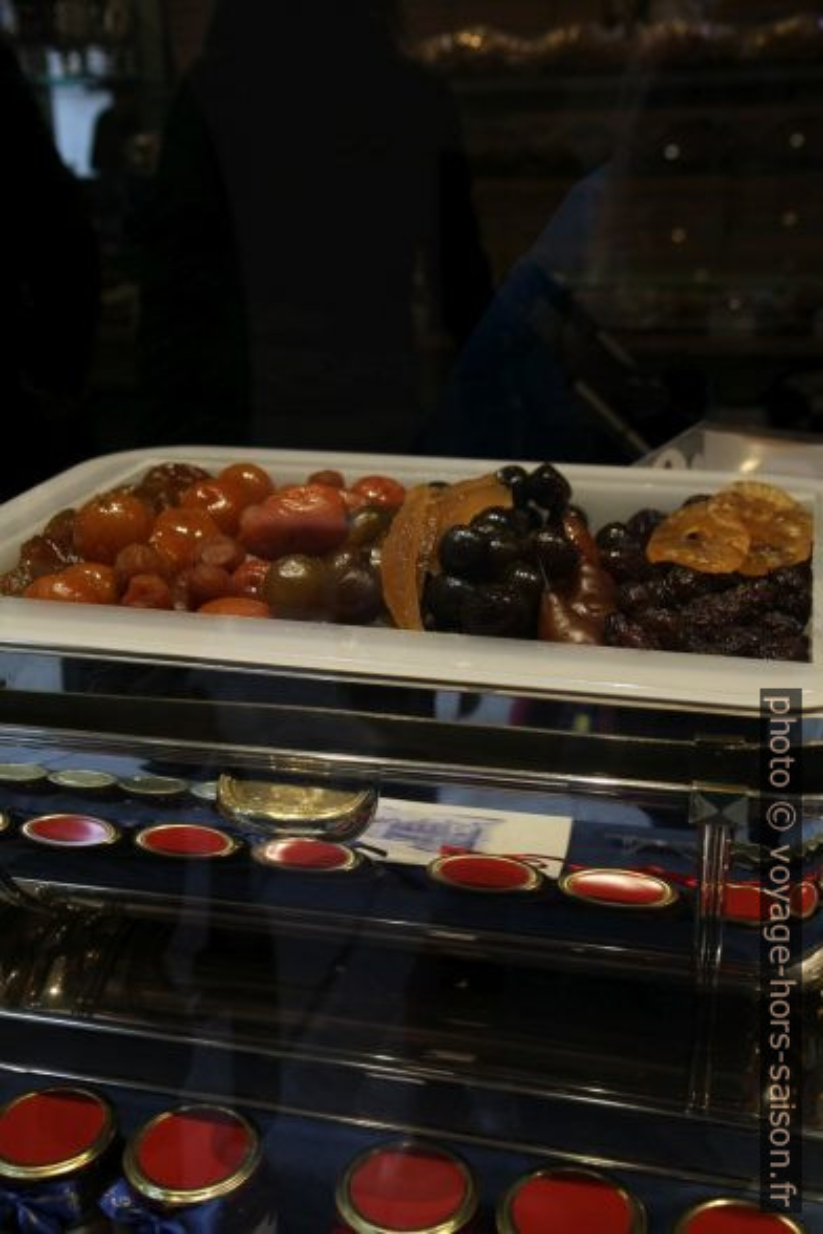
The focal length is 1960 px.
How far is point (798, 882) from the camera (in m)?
0.785
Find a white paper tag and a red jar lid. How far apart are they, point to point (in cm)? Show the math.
White paper tag: at (467, 832), depth ≈ 80.5 cm
Red jar lid: at (192, 1155), depth ≈ 83.3 cm
Gap in the image plane ≈ 18.3 cm
Depth gap = 83.3 − 80.5 = 2.8 cm
Straight-line distance = √(gap in the image plane² + depth gap²) = √(18.3² + 2.8²) = 18.5 cm
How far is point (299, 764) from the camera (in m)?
0.795
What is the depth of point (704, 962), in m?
0.840
